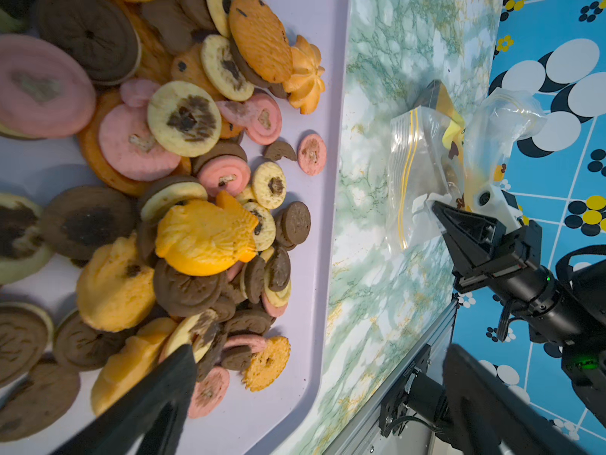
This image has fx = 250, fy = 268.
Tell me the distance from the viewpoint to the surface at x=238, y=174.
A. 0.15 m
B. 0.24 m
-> A
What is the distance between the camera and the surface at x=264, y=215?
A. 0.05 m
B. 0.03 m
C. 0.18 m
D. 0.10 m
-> C
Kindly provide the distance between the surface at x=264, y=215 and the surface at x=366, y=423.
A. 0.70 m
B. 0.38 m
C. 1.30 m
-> B
